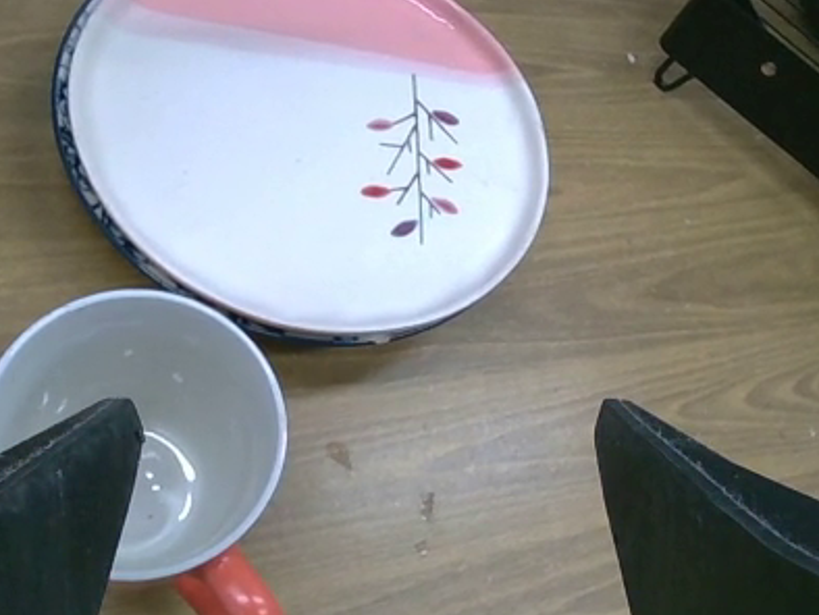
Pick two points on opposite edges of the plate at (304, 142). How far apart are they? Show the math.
Real size ≈ 21.1 cm
Edges: (70, 25), (526, 247)
Apparent size = √((526 - 70)² + (247 - 25)²) = 507 px
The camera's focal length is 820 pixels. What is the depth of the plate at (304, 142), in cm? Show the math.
Distance from the camera = focal length × real size / apparent size = 820 × 21.1 / 507 = 34.1 cm
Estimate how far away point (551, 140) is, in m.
0.45
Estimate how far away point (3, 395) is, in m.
0.22
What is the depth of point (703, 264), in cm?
45.4
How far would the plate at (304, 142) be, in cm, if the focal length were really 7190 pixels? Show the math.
Distance from the camera = focal length × real size / apparent size = 7190 × 21.1 / 507 = 299.2 cm
